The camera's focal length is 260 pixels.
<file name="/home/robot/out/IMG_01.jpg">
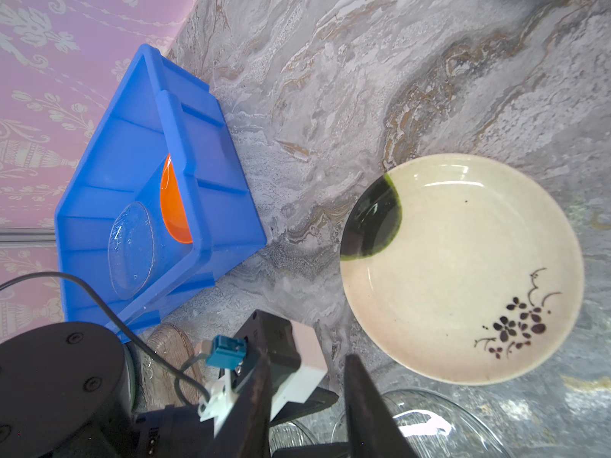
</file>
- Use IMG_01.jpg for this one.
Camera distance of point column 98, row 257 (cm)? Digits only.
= 46
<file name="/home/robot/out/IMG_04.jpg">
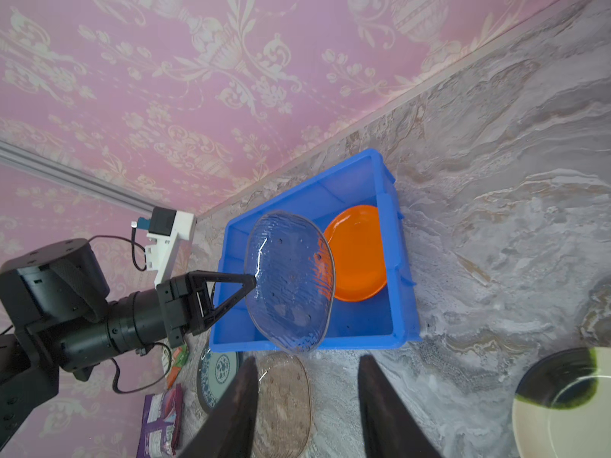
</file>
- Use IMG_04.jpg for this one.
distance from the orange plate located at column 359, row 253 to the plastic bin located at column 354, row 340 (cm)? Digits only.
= 15
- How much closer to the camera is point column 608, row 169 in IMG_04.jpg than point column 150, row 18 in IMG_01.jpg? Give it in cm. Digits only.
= 15
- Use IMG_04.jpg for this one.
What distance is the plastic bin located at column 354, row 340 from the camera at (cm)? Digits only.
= 29
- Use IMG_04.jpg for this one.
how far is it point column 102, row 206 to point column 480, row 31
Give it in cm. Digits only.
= 99
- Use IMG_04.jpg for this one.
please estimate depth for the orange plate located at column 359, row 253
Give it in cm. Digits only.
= 42
